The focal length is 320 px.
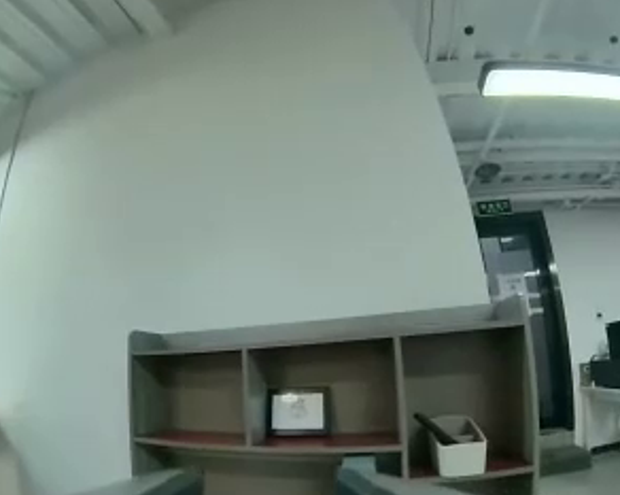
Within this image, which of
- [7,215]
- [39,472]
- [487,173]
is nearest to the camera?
[39,472]

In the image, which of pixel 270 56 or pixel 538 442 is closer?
pixel 538 442

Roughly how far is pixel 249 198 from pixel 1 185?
1.465m

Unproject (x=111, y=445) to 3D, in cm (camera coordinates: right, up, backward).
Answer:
(-58.6, -56.6, -71.3)

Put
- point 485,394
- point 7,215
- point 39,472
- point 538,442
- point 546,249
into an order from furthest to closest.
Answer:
point 546,249 → point 7,215 → point 39,472 → point 485,394 → point 538,442

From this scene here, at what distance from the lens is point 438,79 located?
1.775 meters

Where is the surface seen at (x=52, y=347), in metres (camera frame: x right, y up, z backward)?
(-0.896, -0.312, -0.862)

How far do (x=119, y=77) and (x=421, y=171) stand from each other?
1.313 metres

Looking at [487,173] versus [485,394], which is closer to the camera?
[485,394]

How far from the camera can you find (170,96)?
43.82 inches

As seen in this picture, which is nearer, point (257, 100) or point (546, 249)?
point (257, 100)

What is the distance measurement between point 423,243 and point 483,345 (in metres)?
0.272

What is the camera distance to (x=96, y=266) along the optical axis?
92.5cm

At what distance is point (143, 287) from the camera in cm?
86.2

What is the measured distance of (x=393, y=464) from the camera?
20.67 inches

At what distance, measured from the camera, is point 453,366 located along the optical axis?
0.647 m

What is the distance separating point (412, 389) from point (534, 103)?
7.866 ft

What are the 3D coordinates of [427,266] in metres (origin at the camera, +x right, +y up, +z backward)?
(0.279, -0.039, -0.748)

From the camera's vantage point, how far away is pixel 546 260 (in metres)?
3.128

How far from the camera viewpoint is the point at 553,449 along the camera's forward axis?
2.366 metres

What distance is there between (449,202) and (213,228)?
0.624 metres

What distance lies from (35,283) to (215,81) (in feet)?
3.327

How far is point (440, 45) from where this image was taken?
1692 mm
